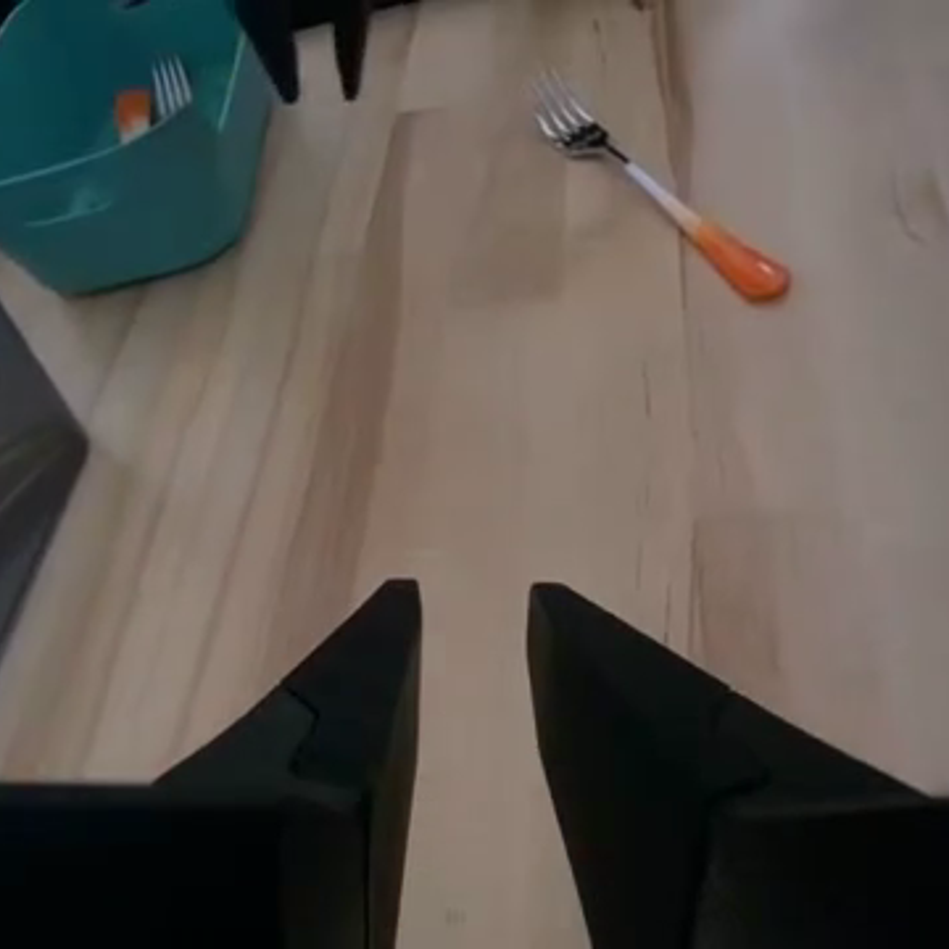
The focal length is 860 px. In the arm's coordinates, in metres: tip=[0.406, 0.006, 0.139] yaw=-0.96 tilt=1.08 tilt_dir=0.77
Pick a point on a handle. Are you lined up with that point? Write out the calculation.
Handle: pixel (752, 272)
Going straight down, the gripper lands at: (614, 913)
Gap right in the picture ≈ 0.083 m
Gap up in the picture ≈ 0.204 m
Picture right, in the arm's axes = (cos(yaw), sin(yaw)) = (cos(-0.96), sin(-0.96)) = (0.574, -0.819)
Picture up, in the arm's axes = (-sin(yaw), cos(yaw)) = (0.819, 0.574)
Move = gap right × picture right + gap up × picture up = 0.083 × (0.574, -0.819) + 0.204 × (0.819, 0.574) = (0.215, 0.049) m
Target = tip + move = (0.406, 0.006) + (0.215, 0.049) = (0.621, 0.055) m
Length of the move = √(0.215² + 0.049²) = 0.221 m
Lined up (within 0.02 m)? 0.221 ≥ 0.02, so no
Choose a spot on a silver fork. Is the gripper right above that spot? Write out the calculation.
Silver fork: pixel (575, 133)
Going straight down, the gripper lands at: (614, 913)
Gap right in the picture ≈ 0.035 m, ignoring height (the point only appears left of the landing spot because of the viewpoint)
Gap up in the picture ≈ 0.320 m
Picture right, in the arm's axes = (cos(yaw), sin(yaw)) = (cos(-0.96), sin(-0.96)) = (0.574, -0.819)
Picture up, in the arm's axes = (-sin(yaw), cos(yaw)) = (0.819, 0.574)
Move = gap right × picture right + gap up × picture up = 0.035 × (0.574, -0.819) + 0.320 × (0.819, 0.574) = (0.282, 0.155) m
Target = tip + move = (0.406, 0.006) + (0.282, 0.155) = (0.688, 0.161) m
Length of the move = √(0.282² + 0.155²) = 0.322 m
Lined up (within 0.02 m)? 0.322 ≥ 0.02, so no
